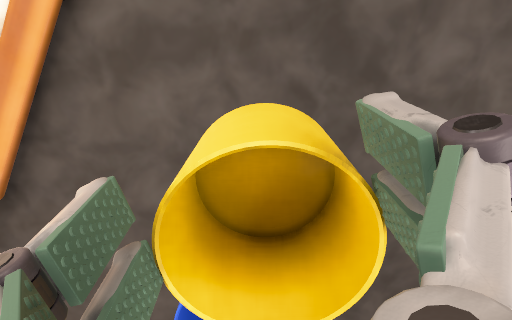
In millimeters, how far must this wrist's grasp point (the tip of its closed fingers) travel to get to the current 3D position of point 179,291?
54

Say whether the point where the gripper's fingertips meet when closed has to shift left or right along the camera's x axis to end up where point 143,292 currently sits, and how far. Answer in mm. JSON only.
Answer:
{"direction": "left", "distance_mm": 40}

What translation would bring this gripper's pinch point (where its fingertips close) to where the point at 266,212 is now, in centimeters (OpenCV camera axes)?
(0.8, 1.4, 8.1)

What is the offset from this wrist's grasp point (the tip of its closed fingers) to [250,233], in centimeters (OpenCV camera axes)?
(-0.2, 2.8, 8.7)

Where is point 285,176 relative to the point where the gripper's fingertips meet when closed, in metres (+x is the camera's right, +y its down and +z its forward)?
(0.019, -0.008, 0.072)

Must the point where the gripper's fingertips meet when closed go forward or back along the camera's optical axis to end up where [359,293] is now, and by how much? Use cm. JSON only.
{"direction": "forward", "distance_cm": 2.0}

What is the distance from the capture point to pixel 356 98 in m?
0.323

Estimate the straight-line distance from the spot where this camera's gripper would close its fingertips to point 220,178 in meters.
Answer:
0.075

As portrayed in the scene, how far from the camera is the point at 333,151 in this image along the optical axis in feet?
0.432

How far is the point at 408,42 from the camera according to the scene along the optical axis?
30.6 cm

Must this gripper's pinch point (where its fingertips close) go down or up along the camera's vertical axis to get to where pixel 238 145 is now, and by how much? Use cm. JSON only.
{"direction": "up", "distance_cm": 2.3}

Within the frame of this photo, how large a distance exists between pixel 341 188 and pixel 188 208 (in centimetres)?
8.3

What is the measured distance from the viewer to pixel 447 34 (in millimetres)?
304

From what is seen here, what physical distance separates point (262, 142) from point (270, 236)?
0.109m

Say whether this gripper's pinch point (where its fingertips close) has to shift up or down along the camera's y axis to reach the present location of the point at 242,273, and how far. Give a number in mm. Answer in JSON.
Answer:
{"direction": "down", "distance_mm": 43}

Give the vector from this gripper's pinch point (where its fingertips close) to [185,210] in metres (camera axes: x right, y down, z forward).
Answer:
(-0.035, 0.008, 0.050)

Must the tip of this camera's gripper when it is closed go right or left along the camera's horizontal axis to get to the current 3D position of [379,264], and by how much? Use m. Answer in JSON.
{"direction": "right", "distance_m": 0.052}

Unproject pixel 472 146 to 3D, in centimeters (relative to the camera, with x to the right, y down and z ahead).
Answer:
(4.4, -0.3, 7.0)

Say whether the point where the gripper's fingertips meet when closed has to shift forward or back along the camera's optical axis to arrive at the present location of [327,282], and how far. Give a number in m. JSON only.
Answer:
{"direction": "forward", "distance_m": 0.040}

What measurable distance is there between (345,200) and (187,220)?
83 millimetres
